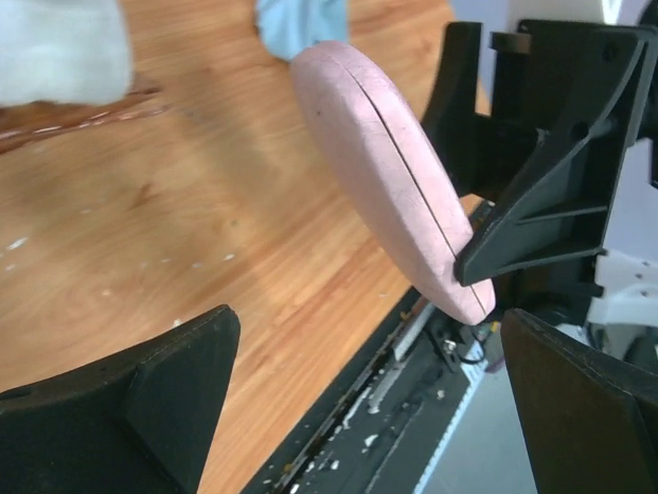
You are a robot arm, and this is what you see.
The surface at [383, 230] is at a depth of twenty centimetres.
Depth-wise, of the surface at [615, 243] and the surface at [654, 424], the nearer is the surface at [654, 424].
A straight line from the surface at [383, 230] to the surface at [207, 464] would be twenty-one centimetres long.
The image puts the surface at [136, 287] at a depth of thirty centimetres.
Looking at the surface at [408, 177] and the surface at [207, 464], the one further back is the surface at [207, 464].
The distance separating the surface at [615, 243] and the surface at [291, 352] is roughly sixty-one centimetres.
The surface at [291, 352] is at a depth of thirty-seven centimetres.
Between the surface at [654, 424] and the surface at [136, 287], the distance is twenty-nine centimetres.
